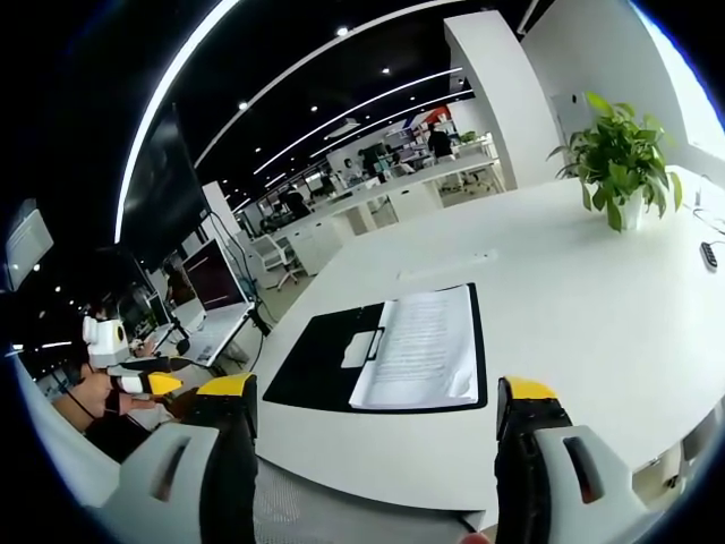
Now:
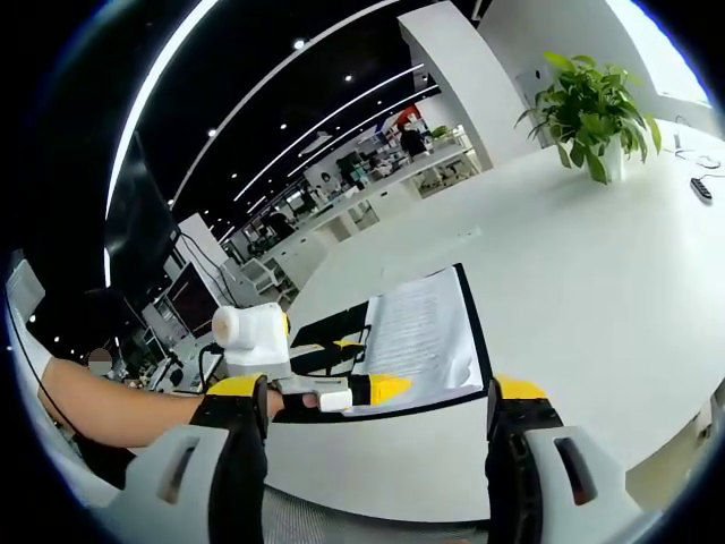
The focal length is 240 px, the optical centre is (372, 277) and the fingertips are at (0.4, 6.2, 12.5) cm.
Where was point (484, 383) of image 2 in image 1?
[479, 396]
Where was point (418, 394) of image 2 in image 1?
[423, 398]
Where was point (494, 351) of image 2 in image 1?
[492, 370]
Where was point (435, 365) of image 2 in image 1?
[440, 374]
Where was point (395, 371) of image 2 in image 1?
[404, 374]
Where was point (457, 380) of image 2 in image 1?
[457, 390]
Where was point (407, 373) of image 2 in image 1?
[414, 377]
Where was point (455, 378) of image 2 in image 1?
[456, 389]
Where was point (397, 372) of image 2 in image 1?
[405, 375]
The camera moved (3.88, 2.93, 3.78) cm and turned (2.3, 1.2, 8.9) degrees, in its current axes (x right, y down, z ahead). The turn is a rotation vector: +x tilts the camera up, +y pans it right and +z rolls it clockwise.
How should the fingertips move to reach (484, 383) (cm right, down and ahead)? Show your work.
In image 1: (479, 396)
Lens distortion: too large to triangulate
Estimated depth ≈ 25.0 cm
Right of the camera ≈ 13.7 cm
Down from the camera ≈ 13.0 cm
Offset = (right, down, depth) − fingertips = (13.7, 13.0, 25.0) − (0.4, 6.2, 12.5) = (13.3, 6.8, 12.5) cm
Between the fingers? no
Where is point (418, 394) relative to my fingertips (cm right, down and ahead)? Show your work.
In image 1: (423, 398)
Lens distortion: too large to triangulate
Estimated depth ≈ 28.4 cm
Right of the camera ≈ 6.0 cm
Down from the camera ≈ 15.5 cm
Offset = (right, down, depth) − fingertips = (6.0, 15.5, 28.4) − (0.4, 6.2, 12.5) = (5.6, 9.3, 15.9) cm
Between the fingers? no
